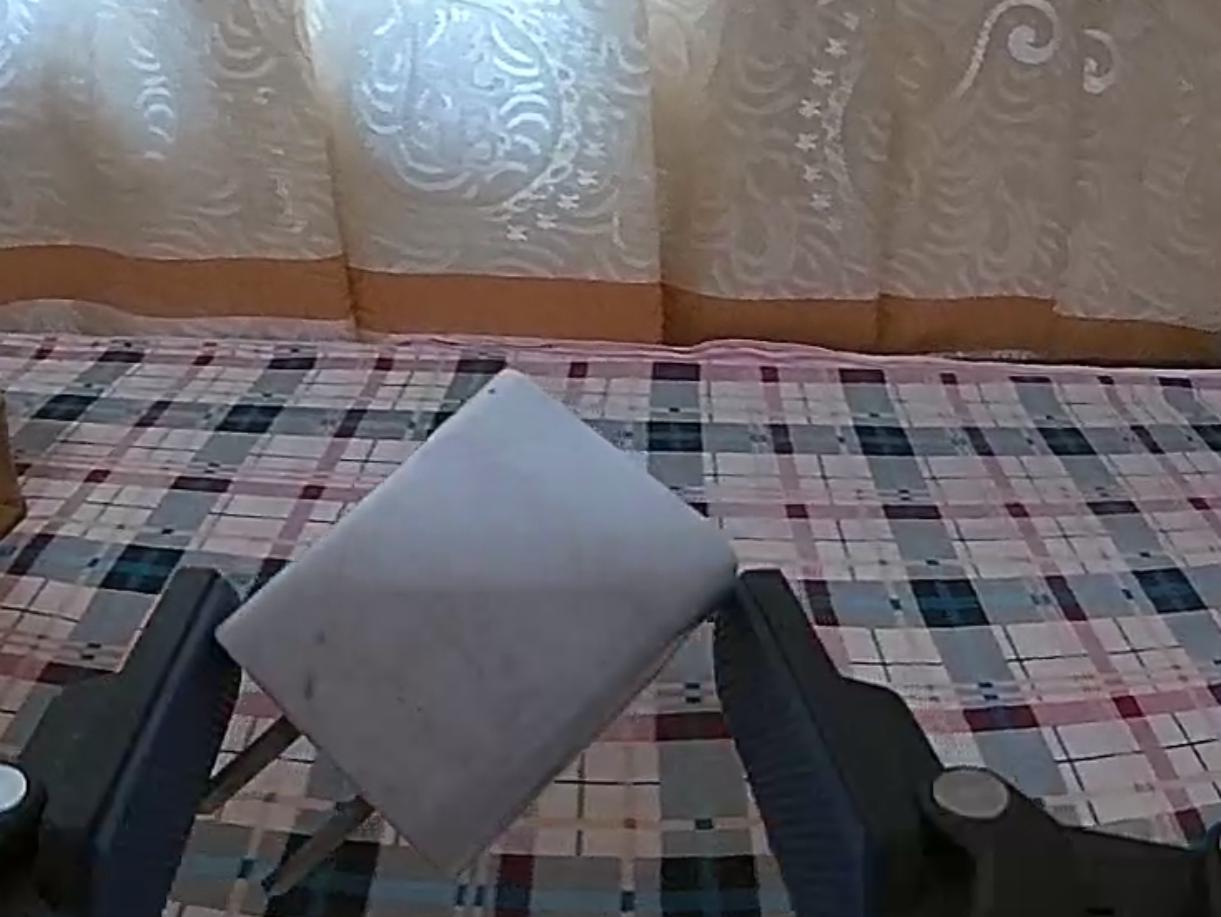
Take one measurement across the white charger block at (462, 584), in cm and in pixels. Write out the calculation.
True size ≈ 3.6 cm
Edge pixels: (370, 492), (603, 725)
Size in the image = √((603 − 370)² + (725 − 492)²) = 330 px
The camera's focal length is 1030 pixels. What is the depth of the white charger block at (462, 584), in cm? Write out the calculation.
Depth = focal length × true size / size in the image = 1030 × 3.6 / 330 = 11.2 cm
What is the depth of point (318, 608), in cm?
10.3
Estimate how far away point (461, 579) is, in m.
0.106
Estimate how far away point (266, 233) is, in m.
0.469
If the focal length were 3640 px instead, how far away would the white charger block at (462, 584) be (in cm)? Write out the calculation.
Depth = focal length × true size / size in the image = 3640 × 3.6 / 330 = 39.7 cm
